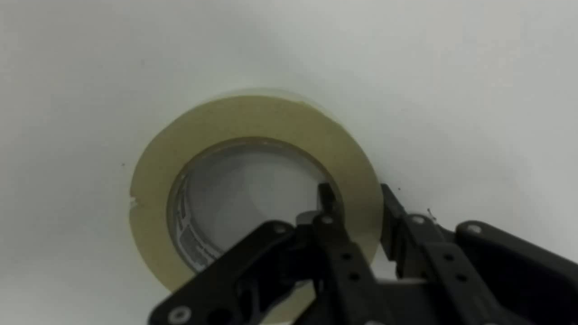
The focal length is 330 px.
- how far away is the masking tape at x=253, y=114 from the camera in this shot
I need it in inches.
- 5.3 in
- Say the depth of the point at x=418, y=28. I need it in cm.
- 14.6 cm
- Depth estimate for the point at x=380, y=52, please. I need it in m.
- 0.149 m
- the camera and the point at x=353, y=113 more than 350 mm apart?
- no
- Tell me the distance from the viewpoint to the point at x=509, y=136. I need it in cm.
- 16.1 cm
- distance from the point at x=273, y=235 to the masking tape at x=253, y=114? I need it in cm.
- 5.0 cm
